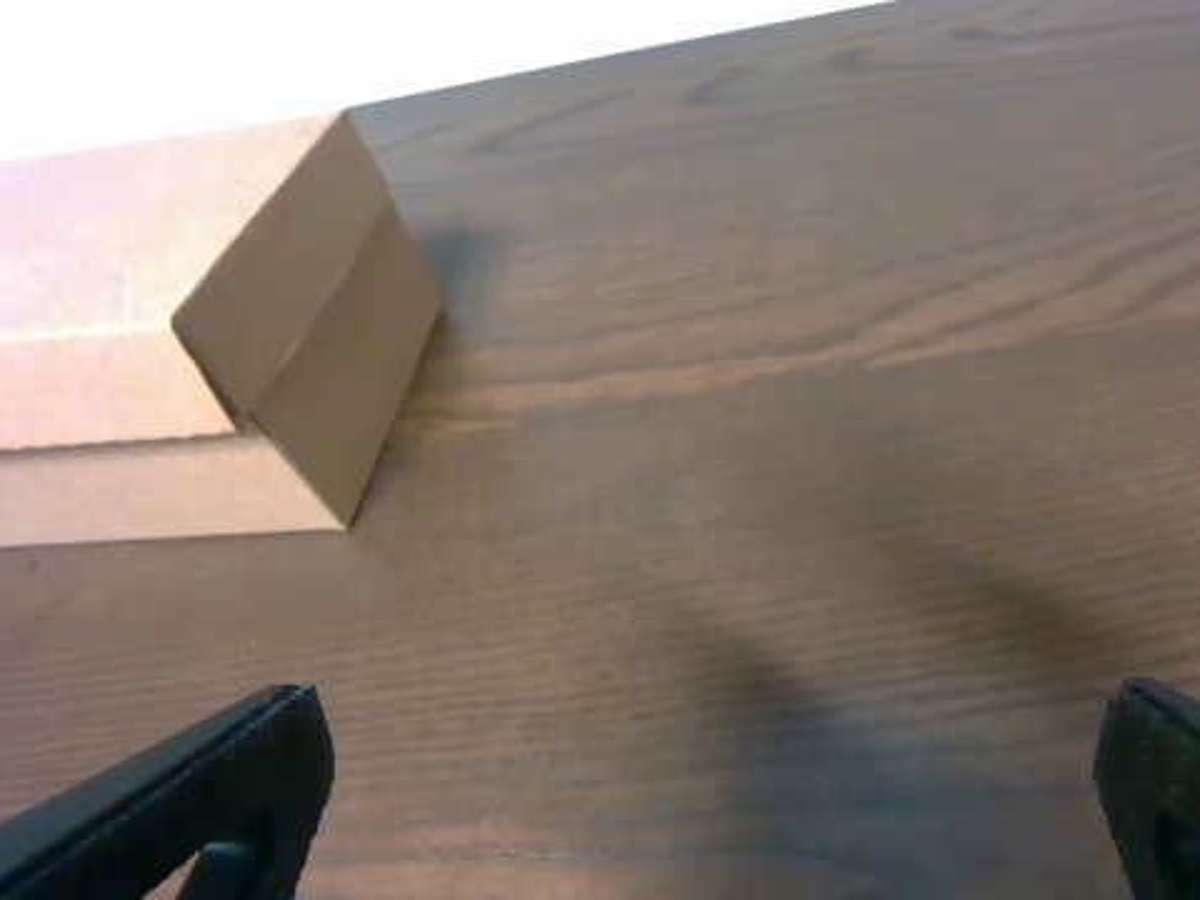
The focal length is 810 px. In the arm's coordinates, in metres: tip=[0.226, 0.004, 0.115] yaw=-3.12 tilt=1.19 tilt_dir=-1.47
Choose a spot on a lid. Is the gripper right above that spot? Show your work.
Lid: at (128, 266)
Spot straight below the gripper: below the picture
Offset right in the picture ≈ -0.188 m
Offset up in the picture ≈ 0.170 m
Picture right, in the arm's axes = (cos(yaw), sin(yaw)) = (cos(-3.12), sin(-3.12)) = (-1.000, -0.022)
Picture up, in the arm's axes = (-sin(yaw), cos(yaw)) = (0.022, -1.000)
Move = offset right * picture right + offset up * picture up = -0.188 * (-1.000, -0.022) + 0.170 * (0.022, -1.000) = (0.192, -0.166) m
Target = tip + move = (0.226, 0.004) + (0.192, -0.166) = (0.418, -0.162) m
Length of the move = sqrt(0.192^2 + (-0.166)^2) = 0.254 m
Lined up (within 0.02 m)? 0.254 >= 0.02, so no
